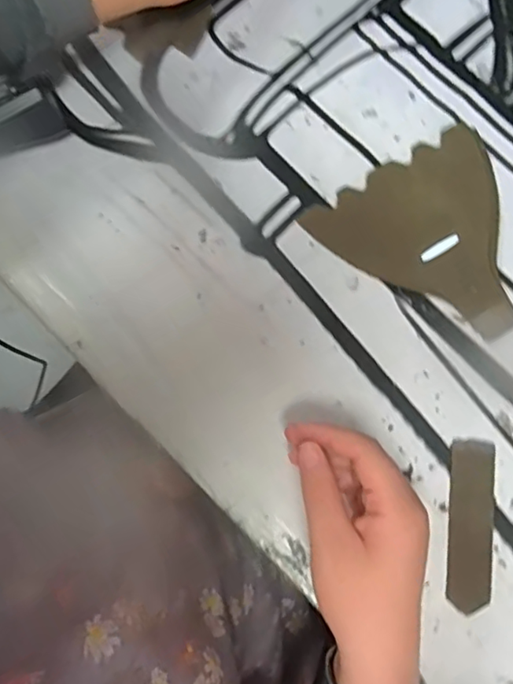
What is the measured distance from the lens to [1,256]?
0.418 meters

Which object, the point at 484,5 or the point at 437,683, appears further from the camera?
the point at 484,5

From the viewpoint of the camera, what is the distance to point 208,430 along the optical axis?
38.5 centimetres

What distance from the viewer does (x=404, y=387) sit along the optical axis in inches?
15.13

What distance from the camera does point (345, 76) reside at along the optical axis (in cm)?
44.7

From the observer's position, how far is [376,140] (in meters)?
0.430

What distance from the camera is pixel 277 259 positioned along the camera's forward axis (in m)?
0.412

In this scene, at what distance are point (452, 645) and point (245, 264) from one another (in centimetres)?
28.0

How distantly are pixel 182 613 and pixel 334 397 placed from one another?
0.161 meters

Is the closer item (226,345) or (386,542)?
(386,542)

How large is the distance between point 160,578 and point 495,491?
0.214 m

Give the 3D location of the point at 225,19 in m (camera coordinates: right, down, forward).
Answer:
(-0.022, -0.246, 0.467)

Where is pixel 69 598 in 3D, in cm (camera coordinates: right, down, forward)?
(-8.1, 11.3, 25.7)

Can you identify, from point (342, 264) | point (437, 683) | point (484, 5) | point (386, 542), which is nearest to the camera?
point (386, 542)

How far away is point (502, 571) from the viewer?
351mm

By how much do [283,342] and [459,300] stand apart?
12.3cm

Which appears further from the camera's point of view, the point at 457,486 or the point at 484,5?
the point at 484,5

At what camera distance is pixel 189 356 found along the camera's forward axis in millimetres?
400

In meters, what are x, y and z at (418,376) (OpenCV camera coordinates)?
(0.109, 0.024, 0.386)

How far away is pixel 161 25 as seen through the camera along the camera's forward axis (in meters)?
0.459

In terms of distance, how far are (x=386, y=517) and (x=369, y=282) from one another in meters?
0.170

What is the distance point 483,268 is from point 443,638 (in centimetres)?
24.1

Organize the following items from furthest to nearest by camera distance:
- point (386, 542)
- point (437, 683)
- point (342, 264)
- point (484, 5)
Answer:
point (484, 5)
point (342, 264)
point (437, 683)
point (386, 542)
